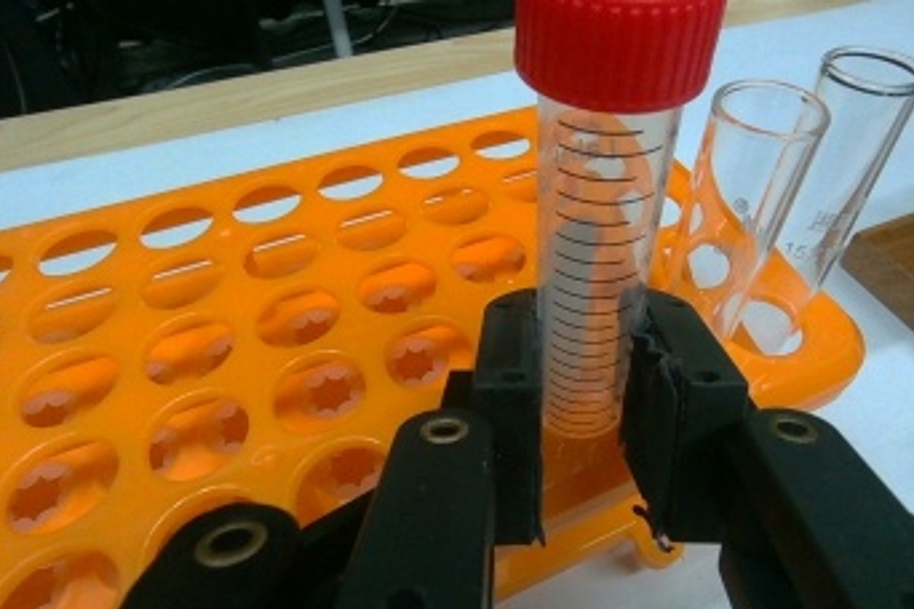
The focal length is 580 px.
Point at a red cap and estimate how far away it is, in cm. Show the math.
Location: (613, 57)
Endpoints: (517, 56), (712, 56)
Apparent span = 712 − 517 = 195 px
True span ≈ 1.7 cm
Distance from the camera = focal length × true span / apparent span = 580 × 1.7 / 195 = 5.1 cm
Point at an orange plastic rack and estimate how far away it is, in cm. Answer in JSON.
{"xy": [215, 327], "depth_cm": 12.6}
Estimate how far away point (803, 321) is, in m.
0.125
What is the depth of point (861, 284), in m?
0.200
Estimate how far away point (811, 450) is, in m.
0.067
